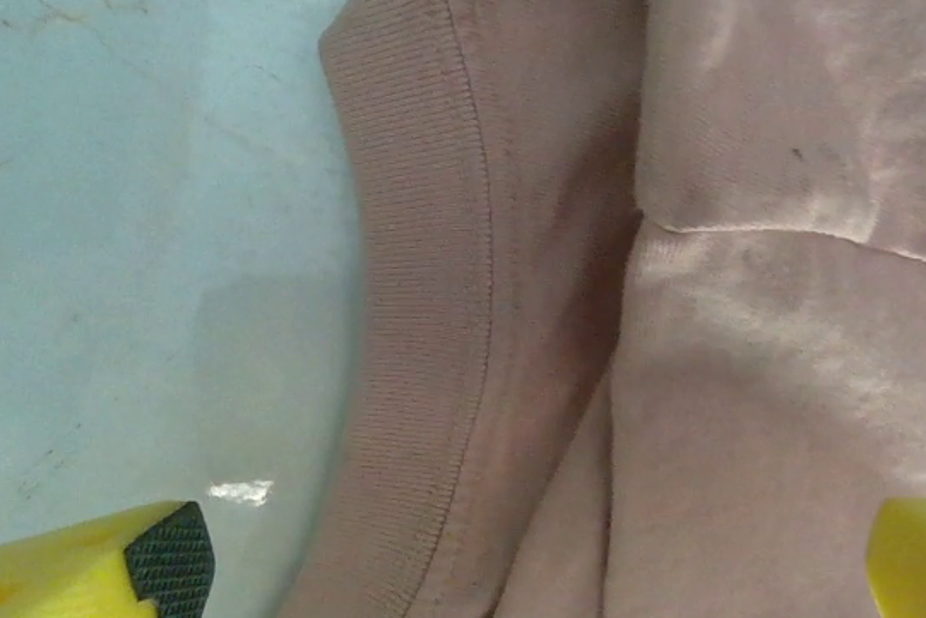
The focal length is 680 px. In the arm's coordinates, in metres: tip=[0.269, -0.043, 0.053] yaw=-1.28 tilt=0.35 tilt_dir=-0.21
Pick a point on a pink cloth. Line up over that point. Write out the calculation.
Pink cloth: pixel (641, 413)
Where the gripper would land: (506, 448)
Error right in the picture ~ 0.022 m
Error up in the picture ~ 0.010 m
Picture right, in the arm's axes = (cos(yaw), sin(yaw)) = (cos(-1.28), sin(-1.28)) = (0.287, -0.958)
Picture up, in the arm's axes = (-sin(yaw), cos(yaw)) = (0.958, 0.287)
Move = error right * picture right + error up * picture up = 0.022 * (0.287, -0.958) + 0.010 * (0.958, 0.287) = (0.016, -0.018) m
New position = tip + move = (0.269, -0.043) + (0.016, -0.018) = (0.285, -0.061) m
Distance to move = sqrt(0.016**2 + (-0.018)**2) = 0.024 m
Lined up before the move (within 0.02 m)? 0.024 >= 0.02, so no
